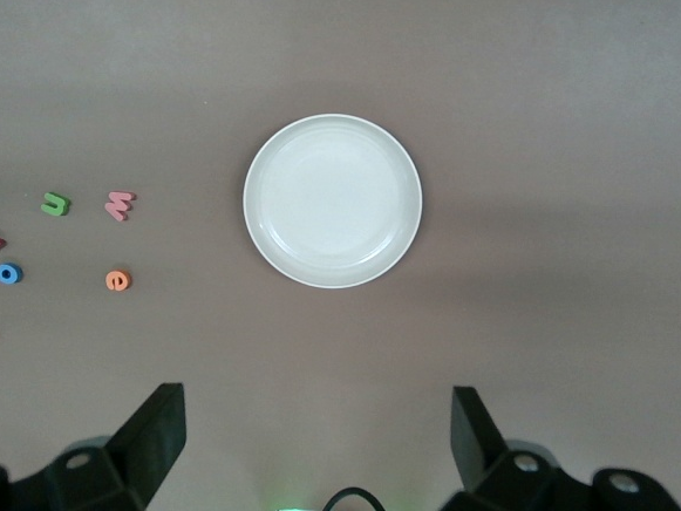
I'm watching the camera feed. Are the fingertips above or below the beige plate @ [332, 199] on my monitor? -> below
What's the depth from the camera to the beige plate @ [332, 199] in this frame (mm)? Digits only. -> 525
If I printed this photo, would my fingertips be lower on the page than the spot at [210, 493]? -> no
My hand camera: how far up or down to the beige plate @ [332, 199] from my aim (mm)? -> up 54
